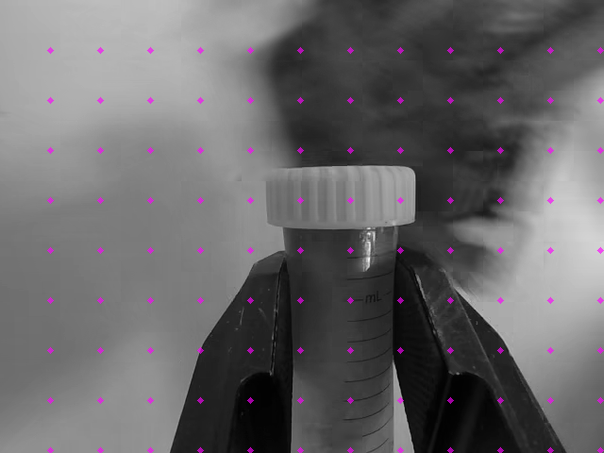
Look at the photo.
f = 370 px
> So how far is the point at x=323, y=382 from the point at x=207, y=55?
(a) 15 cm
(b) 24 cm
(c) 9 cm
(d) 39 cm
(a) 15 cm
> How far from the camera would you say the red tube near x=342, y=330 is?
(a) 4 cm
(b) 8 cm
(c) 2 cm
(b) 8 cm
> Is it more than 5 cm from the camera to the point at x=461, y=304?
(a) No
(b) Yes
(b) Yes
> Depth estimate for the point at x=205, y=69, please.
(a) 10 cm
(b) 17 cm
(b) 17 cm
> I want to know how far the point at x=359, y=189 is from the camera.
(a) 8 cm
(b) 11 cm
(a) 8 cm
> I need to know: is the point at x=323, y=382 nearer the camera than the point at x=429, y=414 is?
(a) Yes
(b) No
(b) No
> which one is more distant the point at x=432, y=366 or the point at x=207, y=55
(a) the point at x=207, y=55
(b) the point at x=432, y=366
(a) the point at x=207, y=55
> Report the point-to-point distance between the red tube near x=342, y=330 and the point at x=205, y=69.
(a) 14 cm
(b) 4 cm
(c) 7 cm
(a) 14 cm
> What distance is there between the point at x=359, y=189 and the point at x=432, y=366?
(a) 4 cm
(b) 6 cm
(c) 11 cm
(a) 4 cm
